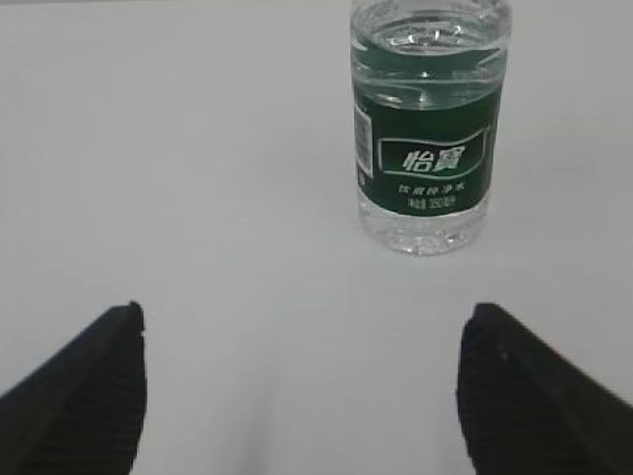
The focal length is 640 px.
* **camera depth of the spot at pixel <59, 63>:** 0.458 m.
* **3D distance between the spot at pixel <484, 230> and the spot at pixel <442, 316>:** 0.056 m.
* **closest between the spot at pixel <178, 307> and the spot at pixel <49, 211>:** The spot at pixel <178, 307>.
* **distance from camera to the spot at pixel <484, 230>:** 0.302 m.
